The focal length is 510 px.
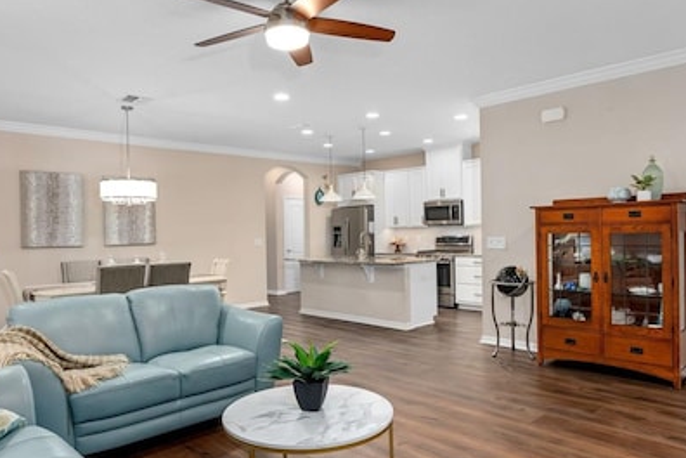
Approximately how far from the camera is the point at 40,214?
6.31m

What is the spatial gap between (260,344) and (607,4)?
3138mm

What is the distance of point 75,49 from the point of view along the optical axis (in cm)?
381

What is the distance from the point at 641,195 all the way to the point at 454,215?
4.17m

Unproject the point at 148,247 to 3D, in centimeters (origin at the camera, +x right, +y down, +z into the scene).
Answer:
(-280, 27, 731)

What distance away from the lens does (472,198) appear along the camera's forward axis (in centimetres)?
808

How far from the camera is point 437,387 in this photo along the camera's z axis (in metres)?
4.08

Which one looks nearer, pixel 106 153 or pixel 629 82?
pixel 629 82

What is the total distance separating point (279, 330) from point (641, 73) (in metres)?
3.67

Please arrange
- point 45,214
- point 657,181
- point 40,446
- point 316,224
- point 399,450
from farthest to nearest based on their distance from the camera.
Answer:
point 316,224 → point 45,214 → point 657,181 → point 399,450 → point 40,446

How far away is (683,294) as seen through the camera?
13.4ft

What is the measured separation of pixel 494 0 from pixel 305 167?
6.53m

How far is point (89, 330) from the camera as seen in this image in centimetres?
321

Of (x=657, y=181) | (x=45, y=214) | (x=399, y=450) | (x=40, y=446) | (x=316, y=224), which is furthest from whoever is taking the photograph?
(x=316, y=224)

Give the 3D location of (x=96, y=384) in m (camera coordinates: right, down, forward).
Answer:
(-1.36, 0.85, 2.79)

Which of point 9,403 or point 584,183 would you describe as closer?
point 9,403

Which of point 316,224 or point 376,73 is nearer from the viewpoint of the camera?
point 376,73

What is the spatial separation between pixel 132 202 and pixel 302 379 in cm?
407

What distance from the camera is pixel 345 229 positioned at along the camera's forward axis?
31.3 ft

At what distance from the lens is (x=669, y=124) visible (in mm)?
4241

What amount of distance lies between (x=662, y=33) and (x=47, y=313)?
4606 millimetres

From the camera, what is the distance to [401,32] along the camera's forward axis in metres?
3.64

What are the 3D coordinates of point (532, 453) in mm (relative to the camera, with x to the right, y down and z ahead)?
(1059, 1257, 2857)
